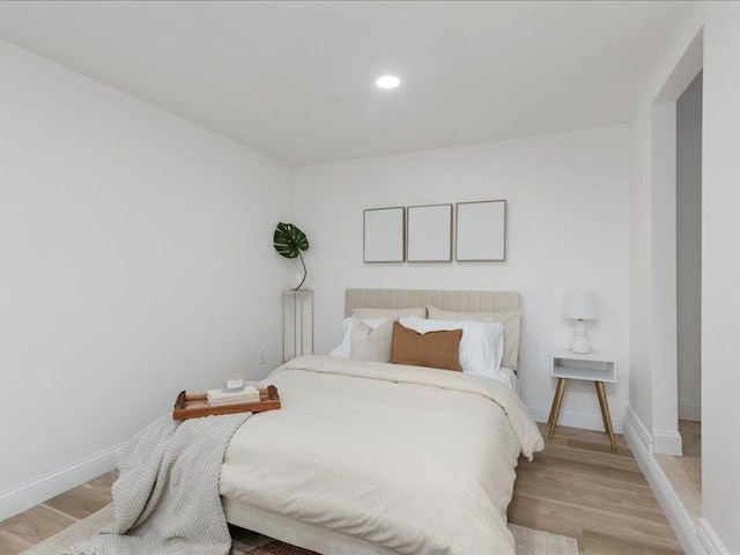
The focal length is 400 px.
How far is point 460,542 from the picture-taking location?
1.36 m

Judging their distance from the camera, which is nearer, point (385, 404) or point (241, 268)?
point (385, 404)

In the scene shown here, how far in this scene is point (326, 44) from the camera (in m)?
2.10

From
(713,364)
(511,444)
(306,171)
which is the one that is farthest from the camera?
(306,171)

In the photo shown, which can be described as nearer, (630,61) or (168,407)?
(630,61)

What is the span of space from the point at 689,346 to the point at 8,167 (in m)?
4.74

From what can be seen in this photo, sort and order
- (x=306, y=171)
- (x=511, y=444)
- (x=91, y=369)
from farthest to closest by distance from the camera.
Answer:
(x=306, y=171)
(x=91, y=369)
(x=511, y=444)

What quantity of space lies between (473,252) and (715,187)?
6.76 ft

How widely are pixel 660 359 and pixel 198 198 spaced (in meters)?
3.45

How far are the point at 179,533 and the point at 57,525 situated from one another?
806mm

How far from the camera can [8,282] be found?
212 centimetres

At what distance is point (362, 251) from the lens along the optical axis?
4086 mm

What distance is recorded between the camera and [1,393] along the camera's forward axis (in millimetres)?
2102

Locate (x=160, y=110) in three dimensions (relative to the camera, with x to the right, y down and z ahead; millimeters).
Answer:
(-1528, -1217, 2920)

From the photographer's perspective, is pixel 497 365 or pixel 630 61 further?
pixel 497 365

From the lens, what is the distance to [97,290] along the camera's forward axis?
253 centimetres

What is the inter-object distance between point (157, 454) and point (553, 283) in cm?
306

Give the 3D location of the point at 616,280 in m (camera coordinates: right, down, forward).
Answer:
(1.97, 0.02, 3.20)

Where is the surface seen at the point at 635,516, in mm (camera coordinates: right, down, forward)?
(1391, 1251, 2102)

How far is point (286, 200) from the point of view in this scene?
170 inches

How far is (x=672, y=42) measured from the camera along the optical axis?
6.73 feet

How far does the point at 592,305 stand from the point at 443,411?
5.63 ft

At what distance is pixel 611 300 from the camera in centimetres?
321
